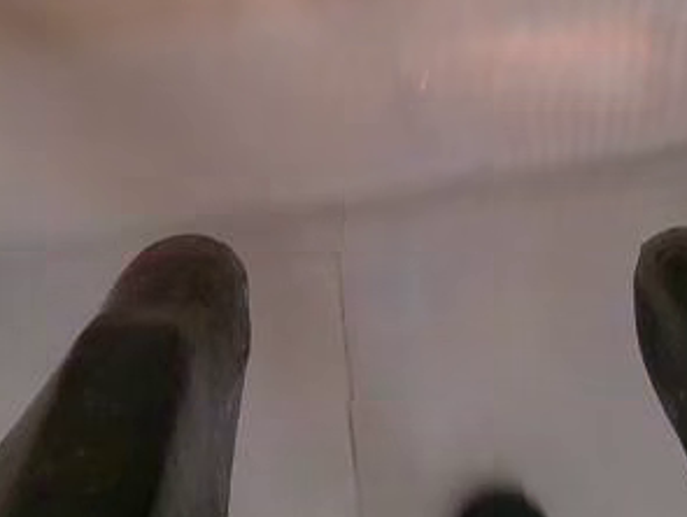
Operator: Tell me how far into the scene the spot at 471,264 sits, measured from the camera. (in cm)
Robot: 63.2
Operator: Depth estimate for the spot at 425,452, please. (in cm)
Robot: 64.3
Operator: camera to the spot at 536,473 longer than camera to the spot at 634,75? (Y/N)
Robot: Y.
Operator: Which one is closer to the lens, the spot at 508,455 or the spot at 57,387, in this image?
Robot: spot at 57,387
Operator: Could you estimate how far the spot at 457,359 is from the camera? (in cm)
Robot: 63.1
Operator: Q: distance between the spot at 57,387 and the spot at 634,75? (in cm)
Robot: 47.8
